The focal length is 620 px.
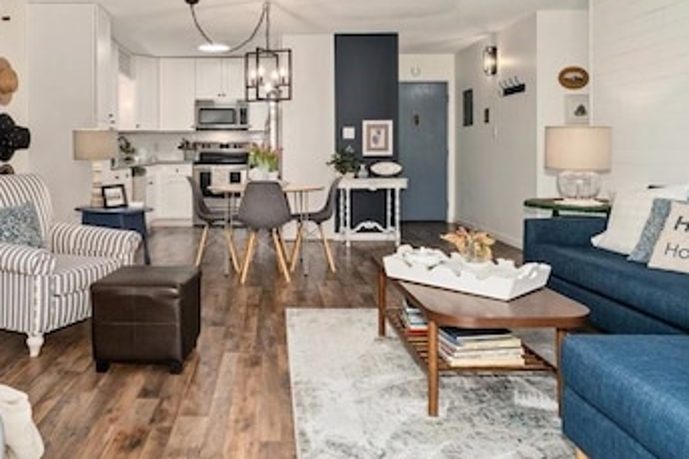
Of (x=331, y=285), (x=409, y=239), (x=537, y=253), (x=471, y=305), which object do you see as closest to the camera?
(x=471, y=305)

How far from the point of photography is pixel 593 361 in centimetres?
201

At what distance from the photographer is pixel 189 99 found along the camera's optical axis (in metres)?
8.99

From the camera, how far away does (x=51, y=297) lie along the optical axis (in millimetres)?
3273

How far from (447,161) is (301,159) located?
282 cm

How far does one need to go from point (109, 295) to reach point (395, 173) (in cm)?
455

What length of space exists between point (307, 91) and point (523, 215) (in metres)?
2.82

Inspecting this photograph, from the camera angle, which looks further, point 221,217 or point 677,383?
point 221,217

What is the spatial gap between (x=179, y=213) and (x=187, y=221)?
0.55ft

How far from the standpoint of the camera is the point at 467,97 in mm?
8849

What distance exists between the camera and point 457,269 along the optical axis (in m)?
2.99

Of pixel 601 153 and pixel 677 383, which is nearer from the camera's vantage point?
pixel 677 383

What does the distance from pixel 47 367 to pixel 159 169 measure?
5.95 m

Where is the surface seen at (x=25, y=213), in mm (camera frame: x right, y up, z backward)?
(-2096, 103, -3858)

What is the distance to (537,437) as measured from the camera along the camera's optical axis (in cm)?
254

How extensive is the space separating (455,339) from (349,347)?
95cm

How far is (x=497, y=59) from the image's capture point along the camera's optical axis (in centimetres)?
770

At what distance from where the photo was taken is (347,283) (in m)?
5.20

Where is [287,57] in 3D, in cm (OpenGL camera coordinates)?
(-56, 166, -584)

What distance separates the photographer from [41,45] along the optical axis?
18.3ft

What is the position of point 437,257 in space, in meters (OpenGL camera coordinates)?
(0.44, -0.13, -3.18)

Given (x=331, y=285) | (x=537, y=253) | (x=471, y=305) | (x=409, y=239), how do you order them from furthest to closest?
(x=409, y=239) → (x=331, y=285) → (x=537, y=253) → (x=471, y=305)

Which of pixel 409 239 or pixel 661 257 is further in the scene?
pixel 409 239
